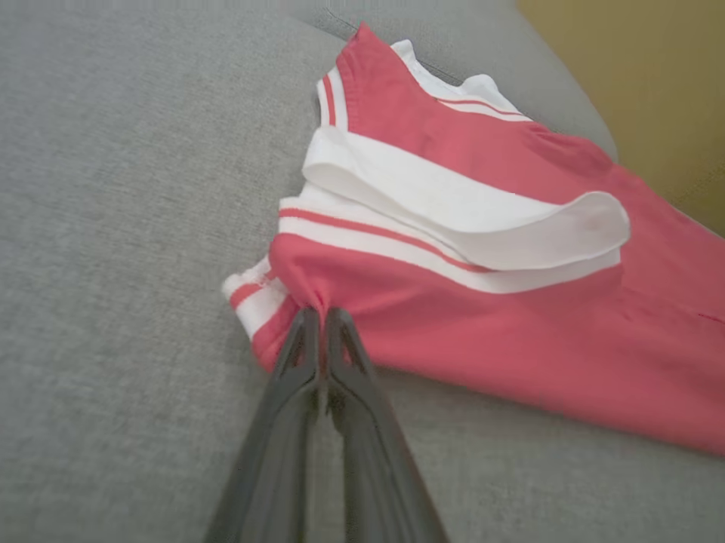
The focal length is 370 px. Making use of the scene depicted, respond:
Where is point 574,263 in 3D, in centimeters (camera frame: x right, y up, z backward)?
(8.5, 0.3, -15.9)

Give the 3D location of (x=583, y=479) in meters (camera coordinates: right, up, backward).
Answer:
(0.079, -0.074, -0.134)

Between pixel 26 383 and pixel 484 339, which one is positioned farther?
pixel 484 339

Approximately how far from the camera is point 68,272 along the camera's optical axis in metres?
0.096

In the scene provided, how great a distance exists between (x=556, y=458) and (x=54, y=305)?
0.168 m

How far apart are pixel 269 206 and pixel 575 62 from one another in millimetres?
989

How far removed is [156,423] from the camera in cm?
8.7

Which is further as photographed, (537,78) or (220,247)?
(537,78)

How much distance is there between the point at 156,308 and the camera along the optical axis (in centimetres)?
10.1

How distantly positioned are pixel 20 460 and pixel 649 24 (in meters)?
1.016

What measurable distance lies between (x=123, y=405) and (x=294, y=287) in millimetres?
54

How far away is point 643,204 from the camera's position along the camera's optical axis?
0.282 meters

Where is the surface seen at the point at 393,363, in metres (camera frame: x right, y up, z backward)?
(0.009, -0.029, -0.116)

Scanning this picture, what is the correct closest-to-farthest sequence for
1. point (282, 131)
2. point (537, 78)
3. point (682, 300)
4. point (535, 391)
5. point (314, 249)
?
point (314, 249), point (535, 391), point (282, 131), point (682, 300), point (537, 78)

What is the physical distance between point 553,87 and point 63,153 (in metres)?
0.656

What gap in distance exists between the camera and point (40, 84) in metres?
0.131

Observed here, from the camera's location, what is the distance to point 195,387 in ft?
0.311

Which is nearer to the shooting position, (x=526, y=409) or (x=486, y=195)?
(x=526, y=409)

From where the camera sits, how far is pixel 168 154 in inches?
5.33

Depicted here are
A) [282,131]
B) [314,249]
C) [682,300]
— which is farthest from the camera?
[682,300]

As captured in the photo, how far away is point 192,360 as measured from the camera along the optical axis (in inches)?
3.87

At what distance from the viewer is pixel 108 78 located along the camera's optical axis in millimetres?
148

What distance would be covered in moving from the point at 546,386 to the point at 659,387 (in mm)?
71
